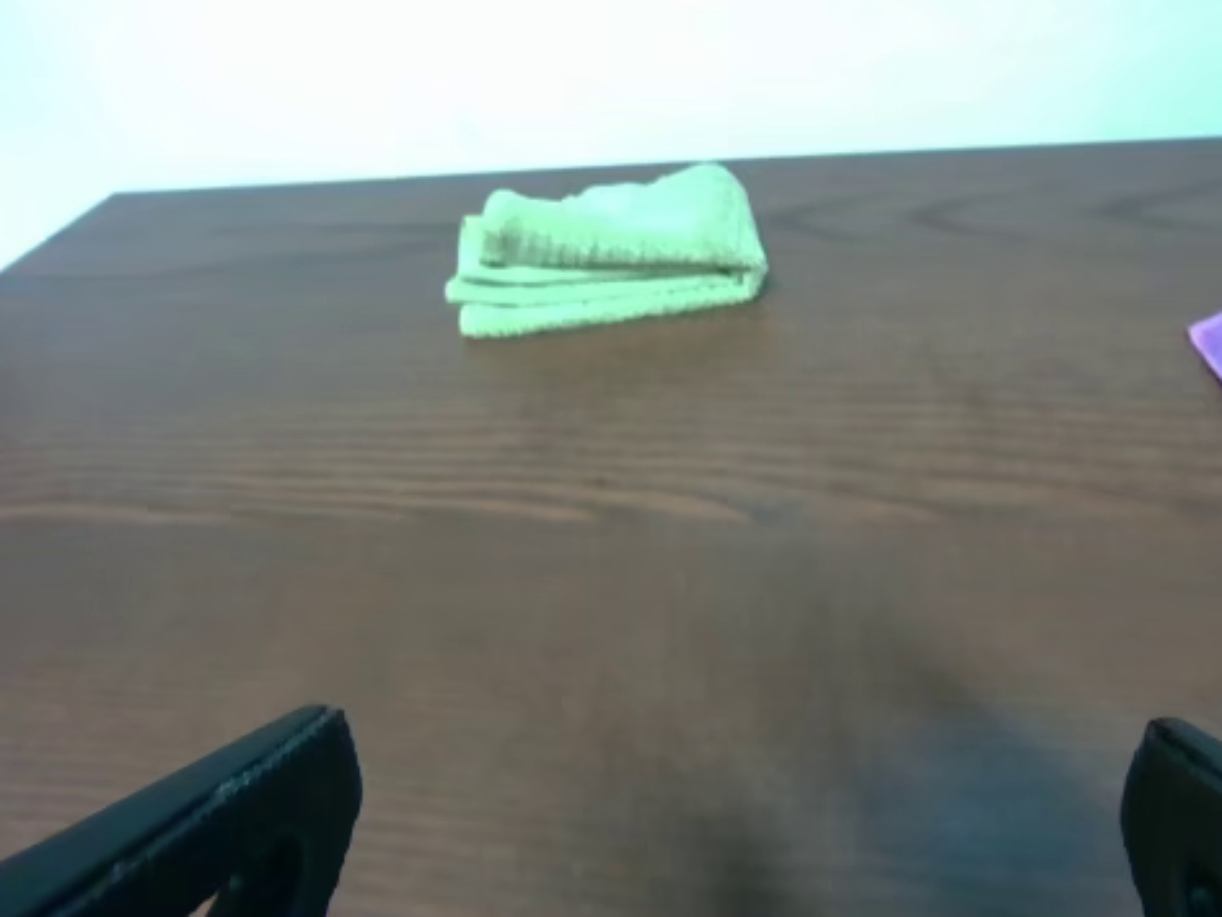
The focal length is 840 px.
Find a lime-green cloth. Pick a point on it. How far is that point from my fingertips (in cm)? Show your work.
Where the fingertips would meet: at (725, 757), depth ≈ 9.5 cm
Lime-green cloth: at (620, 252), depth ≈ 42.4 cm
Ahead = object depth - fingertip depth = 42.4 - 9.5 = 32.9 cm
Right of the fingertips ≈ -5.6 cm
Down from the fingertips ≈ -13.8 cm
Total distance = sqrt(ahead^2 + right^2 + down^2) = sqrt(32.9^2 + (-5.6)^2 + (-13.8)^2) = 36.1 cm
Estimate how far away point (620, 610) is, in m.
0.295
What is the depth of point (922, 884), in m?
0.219
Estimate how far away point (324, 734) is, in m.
0.089
